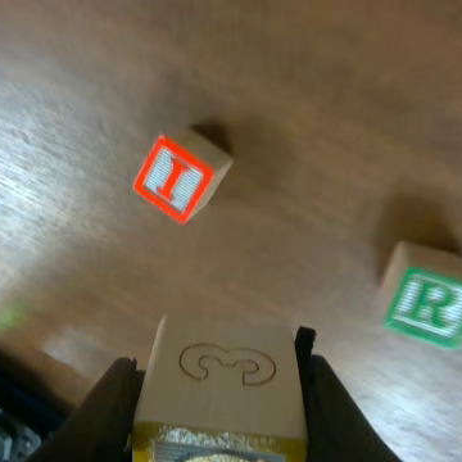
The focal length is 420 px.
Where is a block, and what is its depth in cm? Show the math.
Position in the image: (434, 294)
Endpoints: (418, 337), (447, 253)
Span in pixels = sqrt((447 - 418)^2 + (337 - 253)^2) = 89 px
Physical span ≈ 3.9 cm
Distance = focal length * physical span / span in pixels = 420 * 3.9 / 89 = 18.4 cm
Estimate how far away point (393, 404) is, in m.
0.23
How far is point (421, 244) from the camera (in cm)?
19.2
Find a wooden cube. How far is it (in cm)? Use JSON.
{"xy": [186, 166], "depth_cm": 18.6}
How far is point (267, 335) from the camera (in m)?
0.09
